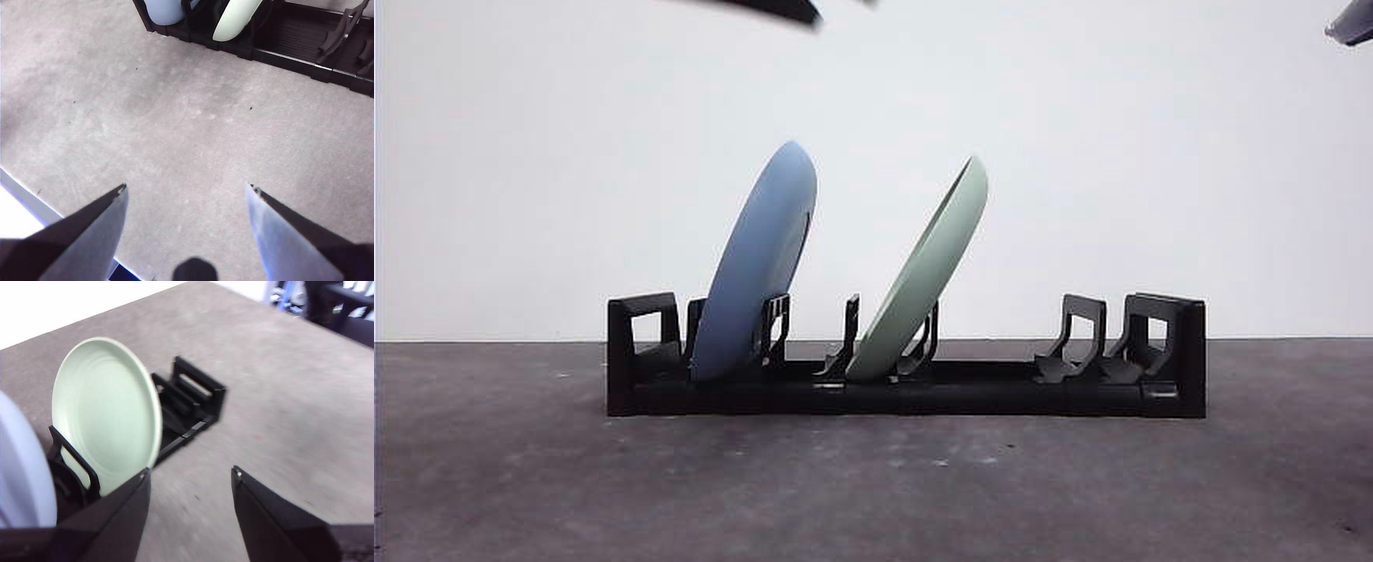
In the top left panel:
For the fingers to line up with the plate rack at (303,44), the hand should shift 17 cm to the right.
Compared with the jaws, the blue plate at (164,10) is off to the left.
To face the blue plate at (164,10) head-on, the arm should shift in its camera frame up.
